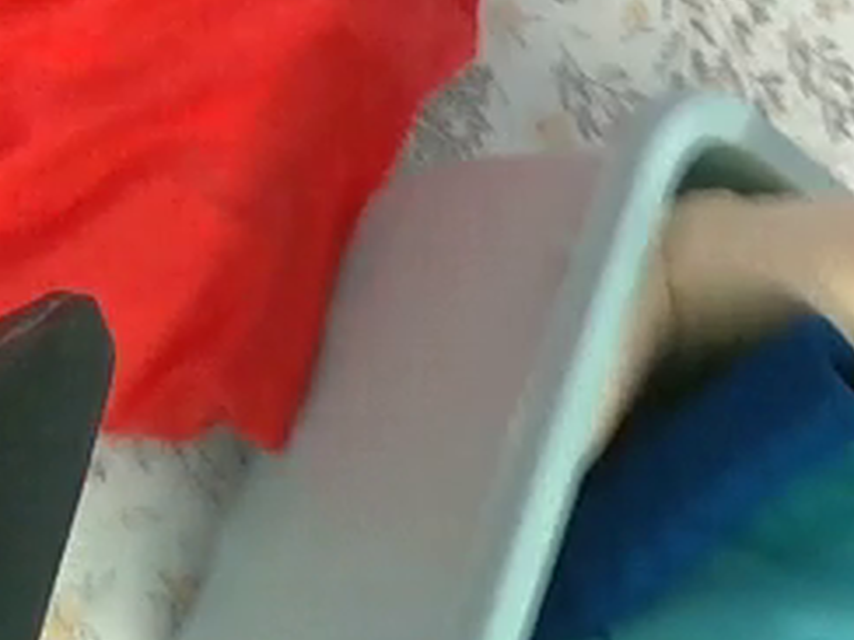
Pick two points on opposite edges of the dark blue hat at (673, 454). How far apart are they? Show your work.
Physical span ≈ 3.7 cm
Endpoints: (640, 407), (728, 533)
Span in pixels = sqrt((728 - 640)^2 + (533 - 407)^2) = 154 px
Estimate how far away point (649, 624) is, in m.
0.312
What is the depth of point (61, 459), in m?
0.136
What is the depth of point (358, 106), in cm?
40.8
